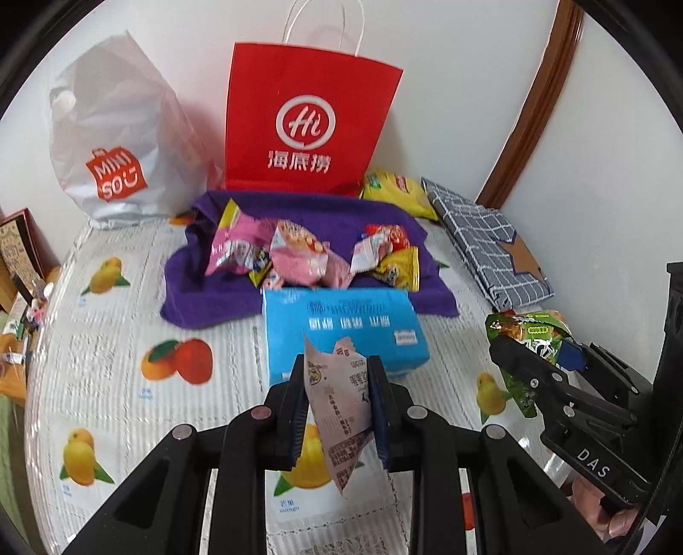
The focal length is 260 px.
Which would the camera see as farther away: the surface at (x=191, y=172) or the surface at (x=416, y=458)? Use a full sentence.
Comparing the surface at (x=416, y=458) and the surface at (x=191, y=172), the more distant object is the surface at (x=191, y=172).
Depth estimate for the surface at (x=192, y=248), please. Round it. Use a full sentence.
The estimated depth of the surface at (x=192, y=248) from the camera is 27 centimetres.
What's the camera depth reading for the surface at (x=487, y=226)? Round it. Use a full sentence.
The surface at (x=487, y=226) appears at a camera distance of 55 centimetres.
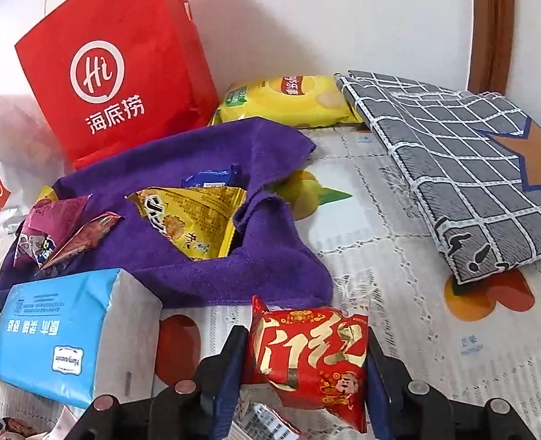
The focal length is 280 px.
Which would the camera see as farther away: the surface at (x=150, y=228) or the surface at (x=172, y=376)? Use a full sentence.
Comparing the surface at (x=172, y=376) and the surface at (x=150, y=228), the more distant object is the surface at (x=150, y=228).
Depth estimate for the surface at (x=316, y=371), please. Round it. Use a full sentence.
The estimated depth of the surface at (x=316, y=371) from the camera is 8 centimetres.
What's the camera depth reading for the surface at (x=410, y=41)? Round it. Use a full sentence.
The surface at (x=410, y=41) appears at a camera distance of 36 centimetres.
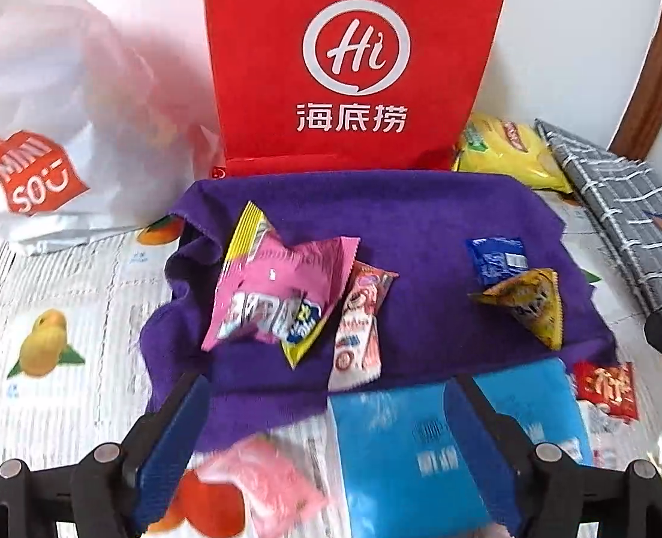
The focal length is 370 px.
Which would the camera see as farther away: the surface at (x=330, y=93) or the surface at (x=525, y=427)? Use a full sentence.
Comparing the surface at (x=525, y=427) and the surface at (x=330, y=93), the more distant object is the surface at (x=330, y=93).
Depth estimate for the surface at (x=265, y=462), please. Round it. Use a full sentence.
The estimated depth of the surface at (x=265, y=462) from the camera is 19 centimetres.
What's the camera depth reading for the surface at (x=321, y=528)? Round it. Use a full sentence.
The surface at (x=321, y=528) appears at a camera distance of 18 centimetres.
